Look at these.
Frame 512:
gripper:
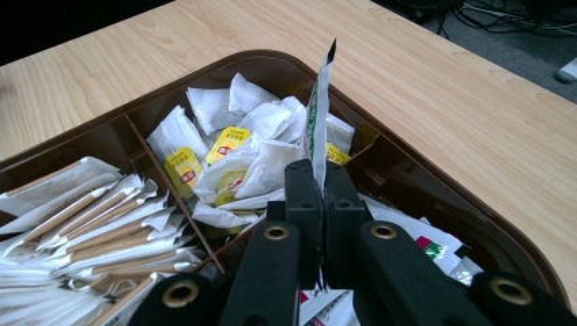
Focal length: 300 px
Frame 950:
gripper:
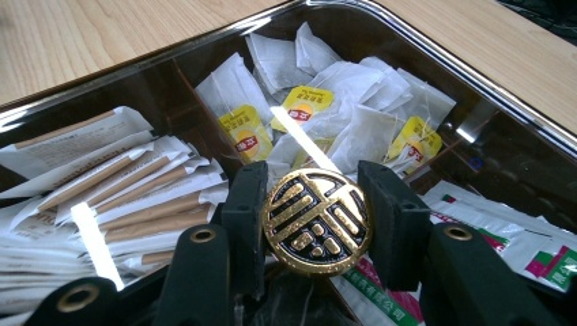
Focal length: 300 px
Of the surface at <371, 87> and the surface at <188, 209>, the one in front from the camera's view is the surface at <188, 209>.
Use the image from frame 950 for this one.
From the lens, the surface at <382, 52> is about 19.1 centimetres away.
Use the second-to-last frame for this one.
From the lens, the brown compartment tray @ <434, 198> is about 17.7 centimetres away.
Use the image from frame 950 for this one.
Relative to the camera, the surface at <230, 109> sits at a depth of 16.6 centimetres.
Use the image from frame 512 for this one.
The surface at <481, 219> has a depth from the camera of 15.7 centimetres.
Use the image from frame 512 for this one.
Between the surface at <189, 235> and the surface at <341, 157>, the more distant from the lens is the surface at <341, 157>.
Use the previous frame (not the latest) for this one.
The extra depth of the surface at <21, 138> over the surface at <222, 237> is 8.7 centimetres.
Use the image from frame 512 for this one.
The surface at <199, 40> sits 35.2 centimetres from the camera.
